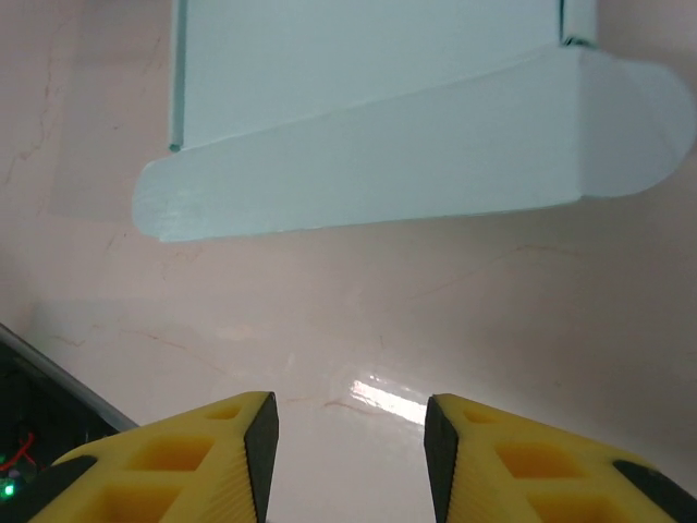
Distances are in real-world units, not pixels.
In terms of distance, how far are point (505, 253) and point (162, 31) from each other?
9.41 inches

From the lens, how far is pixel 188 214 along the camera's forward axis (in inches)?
6.45

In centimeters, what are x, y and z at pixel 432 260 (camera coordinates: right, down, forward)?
(3.2, 0.0, 15.7)

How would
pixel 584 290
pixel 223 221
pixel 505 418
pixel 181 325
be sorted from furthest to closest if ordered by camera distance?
pixel 181 325, pixel 223 221, pixel 584 290, pixel 505 418

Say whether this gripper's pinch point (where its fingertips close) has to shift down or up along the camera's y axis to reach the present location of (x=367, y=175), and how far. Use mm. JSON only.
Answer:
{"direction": "up", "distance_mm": 58}

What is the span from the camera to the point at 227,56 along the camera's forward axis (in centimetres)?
16.2

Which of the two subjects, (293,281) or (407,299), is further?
(293,281)

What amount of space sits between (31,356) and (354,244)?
0.287 metres

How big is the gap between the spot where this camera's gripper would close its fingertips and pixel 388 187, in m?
0.060

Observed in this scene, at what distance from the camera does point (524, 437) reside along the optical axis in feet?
0.231

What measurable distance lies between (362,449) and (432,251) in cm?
8.3

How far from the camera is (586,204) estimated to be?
132 mm

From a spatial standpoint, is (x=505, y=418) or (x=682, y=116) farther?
(x=682, y=116)

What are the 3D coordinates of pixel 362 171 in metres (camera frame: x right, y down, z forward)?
(0.005, -0.026, 0.123)

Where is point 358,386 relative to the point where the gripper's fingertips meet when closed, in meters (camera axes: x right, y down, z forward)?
(0.004, 0.016, 0.078)

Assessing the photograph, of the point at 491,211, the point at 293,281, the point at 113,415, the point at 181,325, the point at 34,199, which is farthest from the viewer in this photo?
the point at 34,199

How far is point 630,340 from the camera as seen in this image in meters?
0.124

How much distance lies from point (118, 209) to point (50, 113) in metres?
0.130

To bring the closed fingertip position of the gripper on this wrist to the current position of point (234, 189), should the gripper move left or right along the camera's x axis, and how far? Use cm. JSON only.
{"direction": "left", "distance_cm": 4.1}

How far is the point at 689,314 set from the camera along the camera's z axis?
117mm

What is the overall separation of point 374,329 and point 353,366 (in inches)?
0.71

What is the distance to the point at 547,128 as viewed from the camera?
0.319ft

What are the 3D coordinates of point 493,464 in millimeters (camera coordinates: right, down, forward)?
(22, 30, 63)

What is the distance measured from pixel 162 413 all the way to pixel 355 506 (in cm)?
12.5

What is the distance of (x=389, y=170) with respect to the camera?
0.389ft

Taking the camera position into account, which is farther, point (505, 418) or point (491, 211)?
point (491, 211)

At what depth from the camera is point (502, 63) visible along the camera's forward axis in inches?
4.16
